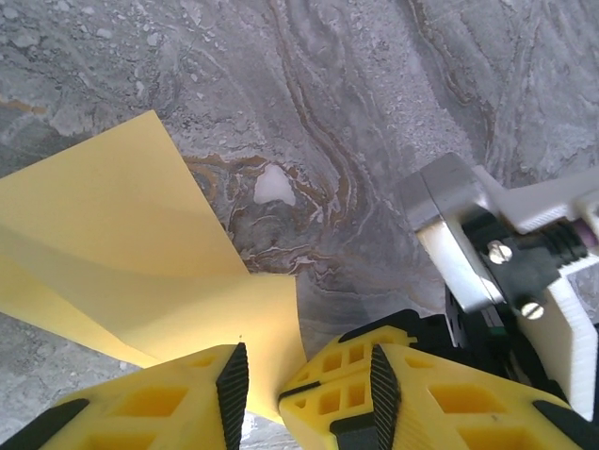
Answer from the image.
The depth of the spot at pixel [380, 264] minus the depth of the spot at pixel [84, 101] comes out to 9 cm.
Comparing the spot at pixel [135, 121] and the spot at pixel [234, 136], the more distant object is the spot at pixel [234, 136].
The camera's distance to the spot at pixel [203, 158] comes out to 14 cm.
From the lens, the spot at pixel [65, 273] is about 12 cm away.
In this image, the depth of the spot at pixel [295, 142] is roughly 17 cm.
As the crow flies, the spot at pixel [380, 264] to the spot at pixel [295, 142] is 8 cm.
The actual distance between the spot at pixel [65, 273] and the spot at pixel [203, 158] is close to 6 cm.
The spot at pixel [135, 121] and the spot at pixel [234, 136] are 4 cm apart.
